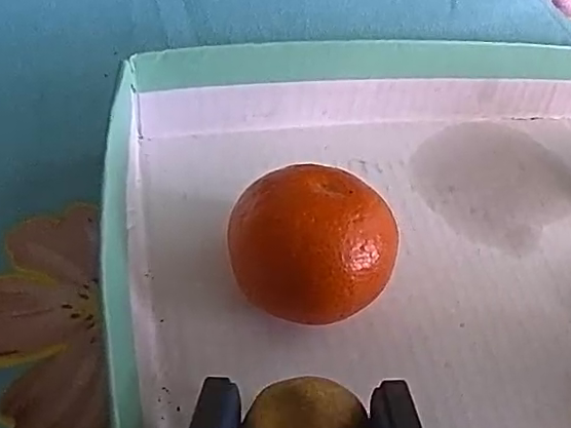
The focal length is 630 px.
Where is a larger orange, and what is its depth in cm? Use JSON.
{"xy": [312, 236], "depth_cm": 13.3}
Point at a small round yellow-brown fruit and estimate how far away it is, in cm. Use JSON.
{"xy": [306, 427], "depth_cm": 11.0}
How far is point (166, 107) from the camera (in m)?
0.172
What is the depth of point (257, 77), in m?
0.172
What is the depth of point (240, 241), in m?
0.138
